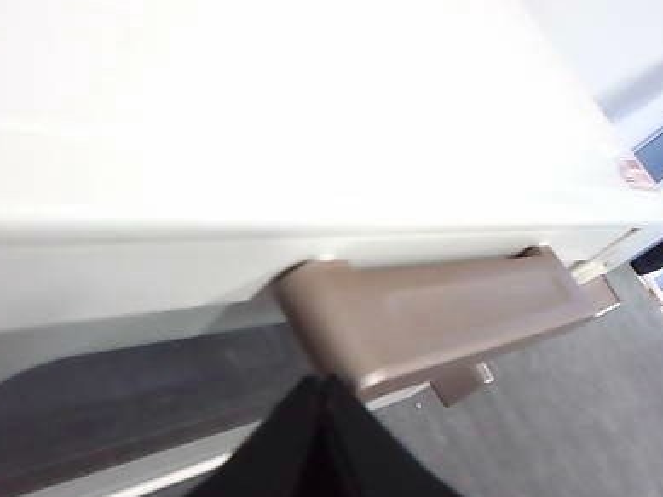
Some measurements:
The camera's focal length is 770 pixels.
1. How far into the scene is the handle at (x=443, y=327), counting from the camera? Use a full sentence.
From the lens, the handle at (x=443, y=327) is about 6.8 in away.
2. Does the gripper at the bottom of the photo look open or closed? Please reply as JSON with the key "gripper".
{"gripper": "closed"}
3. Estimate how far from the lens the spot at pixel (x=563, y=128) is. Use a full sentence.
In this image, the depth of the spot at pixel (x=563, y=128) is roughly 11.8 in.
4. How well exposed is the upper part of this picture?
It is badly overexposed, with the white surface washed out to almost pure white.
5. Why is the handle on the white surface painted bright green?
The handle isn't green; it is a brownish colour.
